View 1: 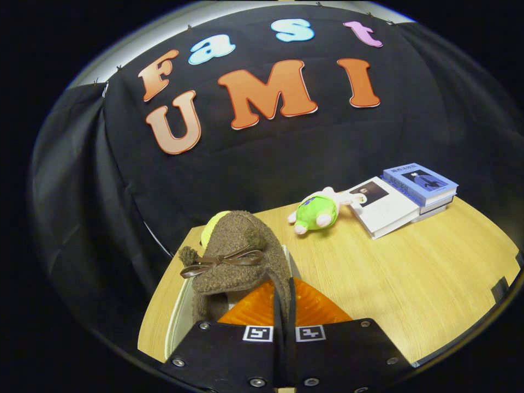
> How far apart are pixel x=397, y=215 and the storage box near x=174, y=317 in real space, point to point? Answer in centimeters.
55.0 centimetres
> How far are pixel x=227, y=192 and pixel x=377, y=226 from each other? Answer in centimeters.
63.9 centimetres
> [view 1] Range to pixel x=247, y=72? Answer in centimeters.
56.1 centimetres
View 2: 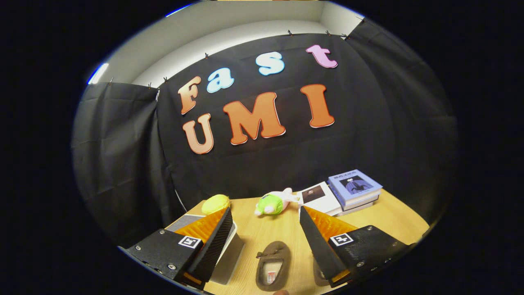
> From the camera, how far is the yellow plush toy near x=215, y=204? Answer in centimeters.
59.4 centimetres
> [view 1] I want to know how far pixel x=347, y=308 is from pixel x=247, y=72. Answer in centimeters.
92.1 centimetres
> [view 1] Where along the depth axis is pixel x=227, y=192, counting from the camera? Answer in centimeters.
81.8 centimetres
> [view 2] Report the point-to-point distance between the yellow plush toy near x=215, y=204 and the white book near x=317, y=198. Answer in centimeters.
48.0 centimetres
